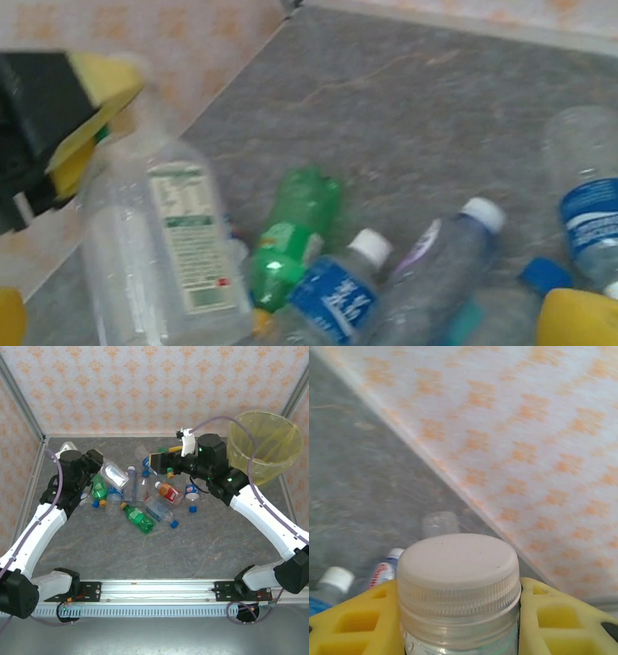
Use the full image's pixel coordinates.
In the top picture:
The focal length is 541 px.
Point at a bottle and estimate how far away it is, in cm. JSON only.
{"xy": [159, 268], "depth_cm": 23.6}
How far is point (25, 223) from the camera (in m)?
0.27
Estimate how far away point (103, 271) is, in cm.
24.2
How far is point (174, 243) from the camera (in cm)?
24.3
